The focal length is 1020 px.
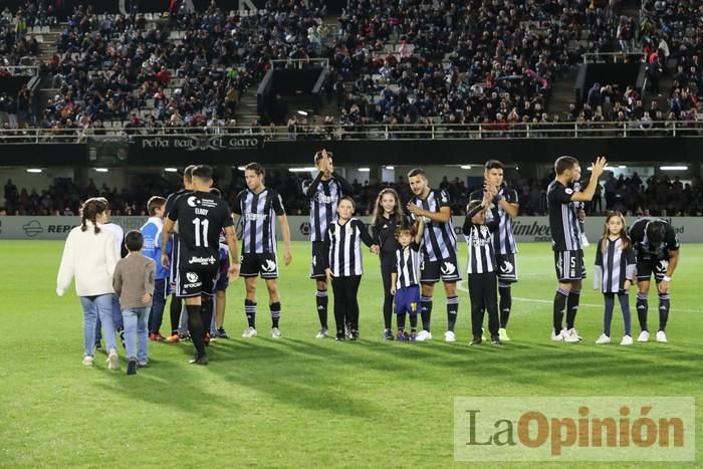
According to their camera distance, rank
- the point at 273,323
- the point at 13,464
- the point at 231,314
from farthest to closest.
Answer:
the point at 231,314 > the point at 273,323 > the point at 13,464

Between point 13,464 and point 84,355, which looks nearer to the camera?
point 13,464

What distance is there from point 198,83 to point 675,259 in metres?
38.8

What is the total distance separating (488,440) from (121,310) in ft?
16.9

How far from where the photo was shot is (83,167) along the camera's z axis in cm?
4741

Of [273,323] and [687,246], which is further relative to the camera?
[687,246]

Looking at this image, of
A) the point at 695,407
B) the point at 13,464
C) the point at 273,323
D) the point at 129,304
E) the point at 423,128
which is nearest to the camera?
the point at 13,464

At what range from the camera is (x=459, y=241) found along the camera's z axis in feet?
127

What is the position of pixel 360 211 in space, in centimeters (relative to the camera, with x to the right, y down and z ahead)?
(34, -93, 4116)

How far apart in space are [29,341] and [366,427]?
6.47 metres

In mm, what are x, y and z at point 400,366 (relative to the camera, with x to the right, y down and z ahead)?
(496, 1338, 10391)

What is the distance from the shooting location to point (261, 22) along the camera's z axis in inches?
2064

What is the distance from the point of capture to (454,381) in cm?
948

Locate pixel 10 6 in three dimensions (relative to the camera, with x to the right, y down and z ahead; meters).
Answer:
(-19.63, -13.13, 58.81)

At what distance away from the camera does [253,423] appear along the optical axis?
7805 mm

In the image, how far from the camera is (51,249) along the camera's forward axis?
34312 millimetres

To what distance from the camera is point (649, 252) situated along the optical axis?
12.4 m

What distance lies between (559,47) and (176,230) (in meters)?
36.2

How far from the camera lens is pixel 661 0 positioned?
46656 millimetres

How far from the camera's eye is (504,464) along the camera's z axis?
667cm

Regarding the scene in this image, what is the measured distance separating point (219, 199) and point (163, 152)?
115ft

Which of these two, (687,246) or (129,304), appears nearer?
(129,304)

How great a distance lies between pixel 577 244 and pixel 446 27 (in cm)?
3759
